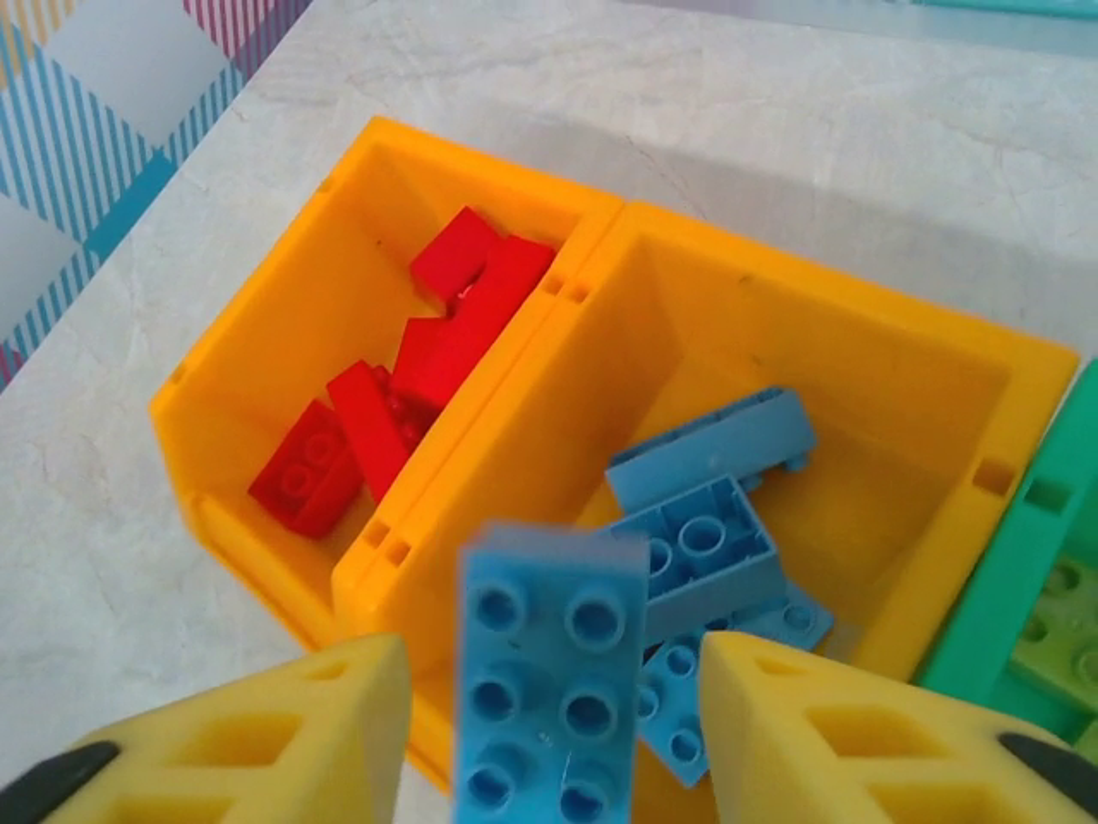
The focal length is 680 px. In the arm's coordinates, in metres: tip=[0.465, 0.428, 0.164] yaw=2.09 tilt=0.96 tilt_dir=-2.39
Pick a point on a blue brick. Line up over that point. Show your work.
Blue brick: pixel (714, 565)
Going straight down, the gripper lands at: (596, 683)
Gap right in the picture ≈ 0.016 m
Gap up in the picture ≈ 0.037 m
Picture right, in the arm's axes = (cos(yaw), sin(yaw)) = (cos(2.09), sin(2.09)) = (-0.496, 0.868)
Picture up, in the arm's axes = (-sin(yaw), cos(yaw)) = (-0.868, -0.496)
Move = gap right · picture right + gap up · picture up = 0.016 · (-0.496, 0.868) + 0.037 · (-0.868, -0.496) = (-0.040, -0.004) m
Goal = tip + move = (0.465, 0.428) + (-0.040, -0.004) = (0.425, 0.424) m
Distance to move = √((-0.040)² + (-0.004)²) = 0.040 m
Lined up before the move (within 0.02 m)? 0.040 ≥ 0.02, so no
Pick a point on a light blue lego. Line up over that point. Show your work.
Light blue lego: pixel (555, 599)
Going straight down, the gripper lands at: (596, 683)
Gap right in the picture ≈ -0.003 m
Gap up in the picture ≈ 0.012 m
Picture right, in the arm's axes = (cos(yaw), sin(yaw)) = (cos(2.09), sin(2.09)) = (-0.496, 0.868)
Picture up, in the arm's axes = (-sin(yaw), cos(yaw)) = (-0.868, -0.496)
Move = gap right · picture right + gap up · picture up = -0.003 · (-0.496, 0.868) + 0.012 · (-0.868, -0.496) = (-0.009, -0.009) m
Goal = tip + move = (0.465, 0.428) + (-0.009, -0.009) = (0.456, 0.419) m
Distance to move = √((-0.009)² + (-0.009)²) = 0.013 m
Lined up before the move (within 0.02 m)? 0.013 < 0.02, so yes
